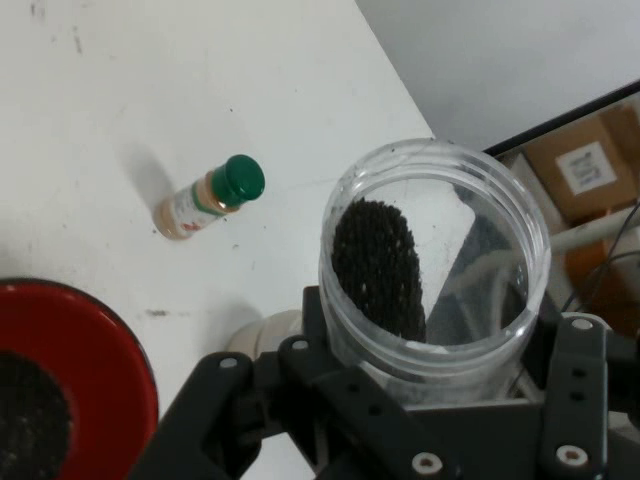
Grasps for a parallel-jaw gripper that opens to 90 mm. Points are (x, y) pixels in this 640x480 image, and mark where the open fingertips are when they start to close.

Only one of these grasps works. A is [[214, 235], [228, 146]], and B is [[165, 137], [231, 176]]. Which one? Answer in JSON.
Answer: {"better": "A", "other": "finger_hits_object"}

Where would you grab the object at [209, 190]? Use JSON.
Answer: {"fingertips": [[203, 157], [243, 223]]}

